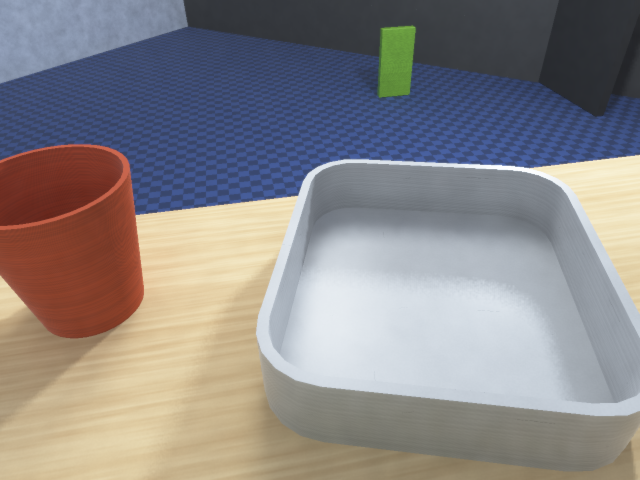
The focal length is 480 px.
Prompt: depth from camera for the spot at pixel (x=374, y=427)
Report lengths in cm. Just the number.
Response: 19.7

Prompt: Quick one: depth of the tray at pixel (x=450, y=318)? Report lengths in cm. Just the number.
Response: 26.2

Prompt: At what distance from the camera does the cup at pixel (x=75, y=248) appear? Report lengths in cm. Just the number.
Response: 22.1

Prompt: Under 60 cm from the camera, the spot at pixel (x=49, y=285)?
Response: yep

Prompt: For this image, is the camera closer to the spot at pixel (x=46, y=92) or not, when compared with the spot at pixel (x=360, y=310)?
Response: nope

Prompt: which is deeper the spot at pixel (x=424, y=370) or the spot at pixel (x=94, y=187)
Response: spot at pixel (x=94, y=187)

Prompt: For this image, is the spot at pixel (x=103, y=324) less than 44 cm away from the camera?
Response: yep

